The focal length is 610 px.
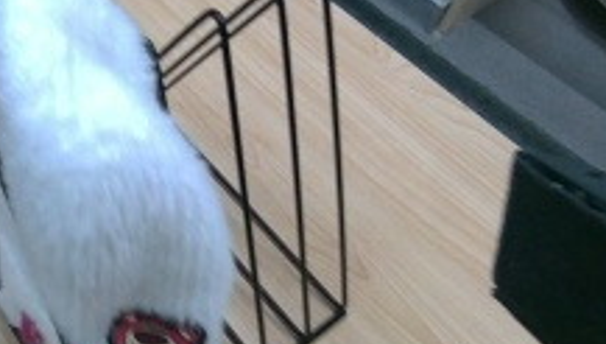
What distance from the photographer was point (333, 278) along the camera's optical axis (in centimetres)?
38.0

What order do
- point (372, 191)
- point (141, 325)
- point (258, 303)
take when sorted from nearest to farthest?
point (141, 325)
point (258, 303)
point (372, 191)

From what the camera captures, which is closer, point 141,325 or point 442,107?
point 141,325

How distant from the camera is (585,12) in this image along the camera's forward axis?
180.9 centimetres

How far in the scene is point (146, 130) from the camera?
17.0cm

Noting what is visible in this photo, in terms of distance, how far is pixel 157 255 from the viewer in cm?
18.9

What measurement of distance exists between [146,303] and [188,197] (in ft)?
0.157

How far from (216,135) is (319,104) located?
90mm

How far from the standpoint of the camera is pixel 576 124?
150.3 cm

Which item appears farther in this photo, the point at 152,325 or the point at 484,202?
the point at 484,202

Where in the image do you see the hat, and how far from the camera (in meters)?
(85,152), 0.155 meters

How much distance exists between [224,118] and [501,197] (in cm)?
20.3

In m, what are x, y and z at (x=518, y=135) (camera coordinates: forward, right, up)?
(1.424, 0.458, 0.082)

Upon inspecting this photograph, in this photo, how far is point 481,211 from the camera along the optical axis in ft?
1.473

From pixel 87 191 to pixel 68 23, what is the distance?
47 mm

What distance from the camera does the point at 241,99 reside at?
445mm

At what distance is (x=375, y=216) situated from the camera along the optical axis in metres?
0.417

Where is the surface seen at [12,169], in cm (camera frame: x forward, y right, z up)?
(15.2, -7.7, 0.0)
